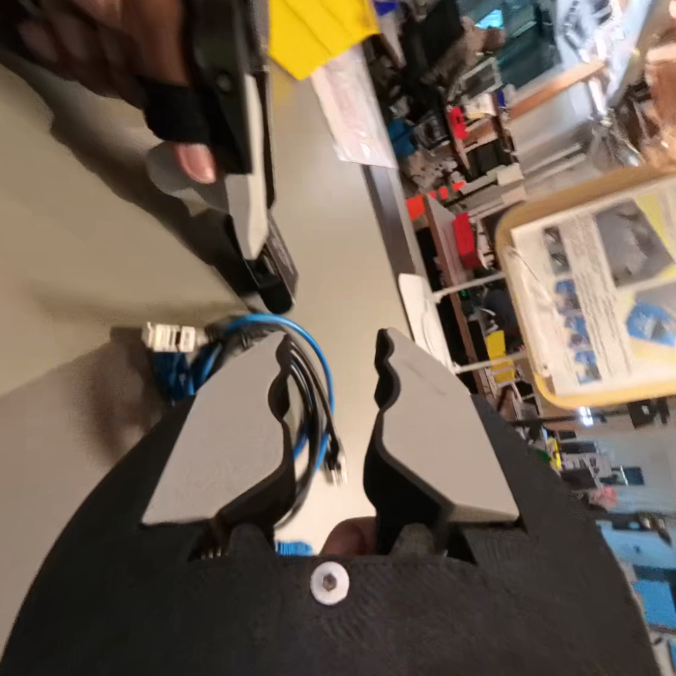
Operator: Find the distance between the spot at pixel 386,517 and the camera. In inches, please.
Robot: About 2.9 inches
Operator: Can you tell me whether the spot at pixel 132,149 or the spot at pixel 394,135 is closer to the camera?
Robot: The spot at pixel 132,149
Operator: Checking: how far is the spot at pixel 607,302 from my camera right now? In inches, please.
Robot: About 20.0 inches
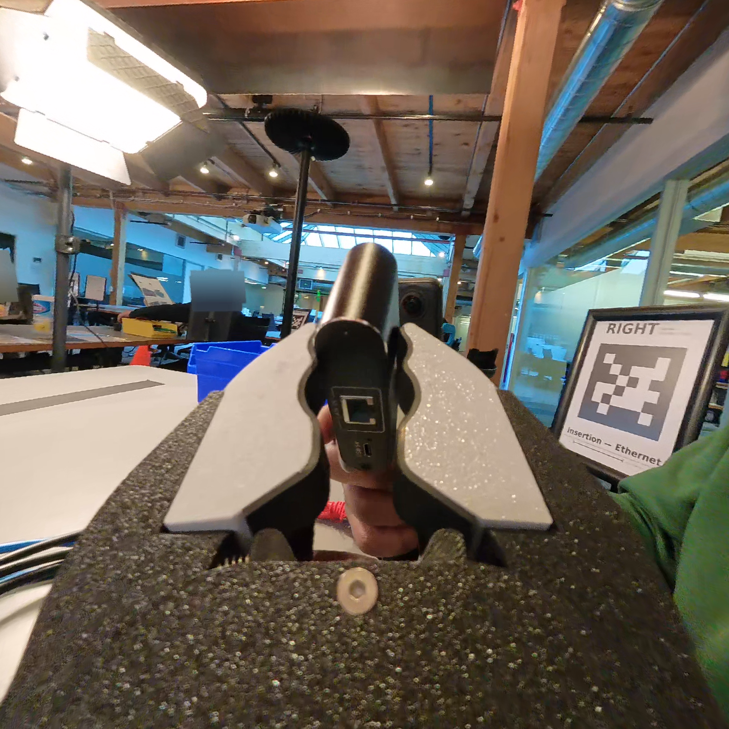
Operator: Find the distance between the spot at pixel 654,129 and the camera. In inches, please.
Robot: About 110.9 inches
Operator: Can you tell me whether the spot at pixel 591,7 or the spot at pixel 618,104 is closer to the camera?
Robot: The spot at pixel 591,7
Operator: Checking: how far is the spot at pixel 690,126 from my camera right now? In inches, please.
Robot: About 93.8 inches
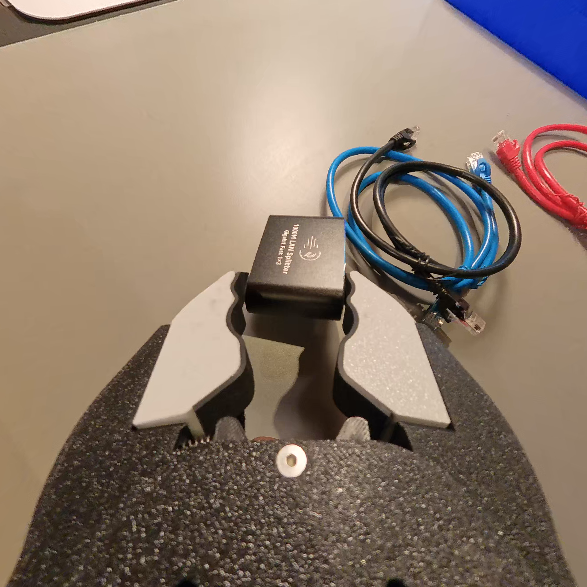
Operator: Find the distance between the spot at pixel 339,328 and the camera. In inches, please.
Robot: About 6.5 inches
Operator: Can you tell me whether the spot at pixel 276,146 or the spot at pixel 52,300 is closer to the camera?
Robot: The spot at pixel 52,300
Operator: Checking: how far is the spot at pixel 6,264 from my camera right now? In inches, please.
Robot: About 5.8 inches
